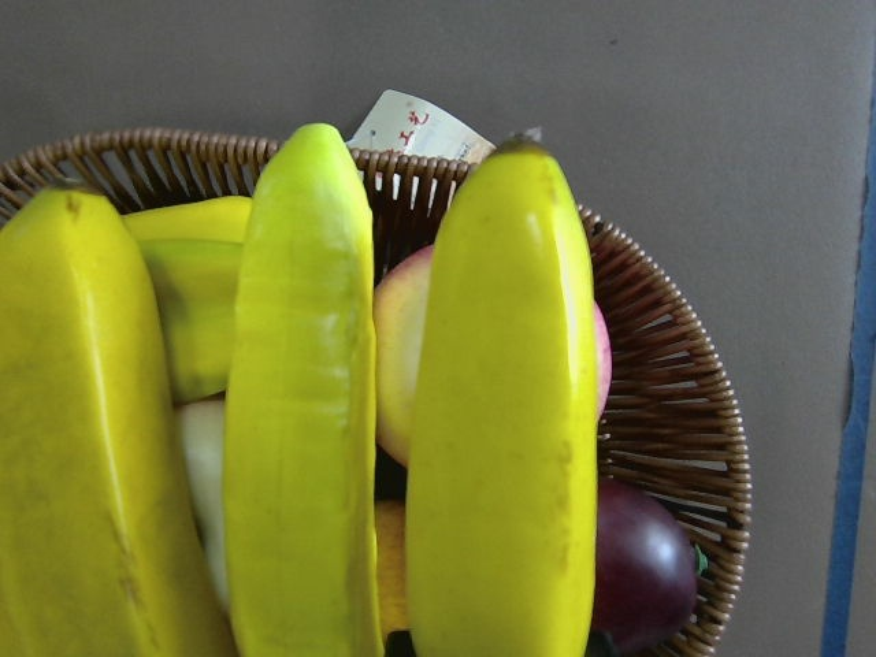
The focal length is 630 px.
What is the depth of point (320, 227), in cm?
15.2
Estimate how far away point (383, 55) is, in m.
0.254
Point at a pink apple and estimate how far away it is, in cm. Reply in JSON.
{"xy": [403, 290], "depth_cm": 17.5}
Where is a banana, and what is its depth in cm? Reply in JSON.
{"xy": [500, 534], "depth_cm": 11.5}
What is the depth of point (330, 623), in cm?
15.0
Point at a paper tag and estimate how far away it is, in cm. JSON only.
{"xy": [403, 123], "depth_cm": 24.6}
